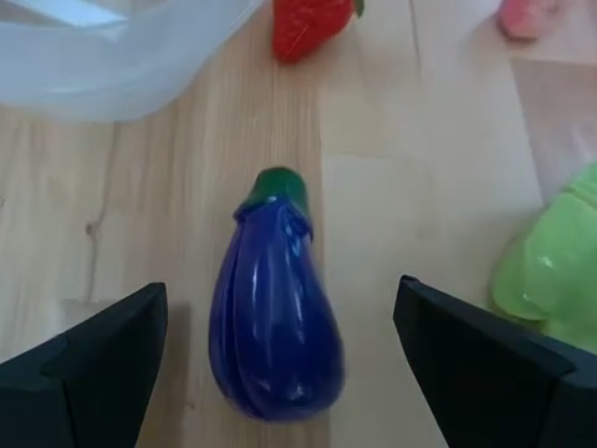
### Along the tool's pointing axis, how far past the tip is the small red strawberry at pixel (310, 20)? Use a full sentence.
In the gripper's forward direction, the gap from the tips to the small red strawberry at pixel (310, 20) measures 0.068 metres.

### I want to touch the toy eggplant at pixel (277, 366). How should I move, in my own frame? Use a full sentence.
To land the fingertips on the toy eggplant at pixel (277, 366), translate the gripper 0.001 metres left, 0.008 metres down and 0.018 metres back.

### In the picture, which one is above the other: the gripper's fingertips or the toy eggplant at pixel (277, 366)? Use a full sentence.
The gripper's fingertips appear above the toy eggplant at pixel (277, 366) in the picture.

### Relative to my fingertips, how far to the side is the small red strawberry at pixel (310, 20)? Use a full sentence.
To line the gripper up with the small red strawberry at pixel (310, 20), it needs to move 0.015 metres right.

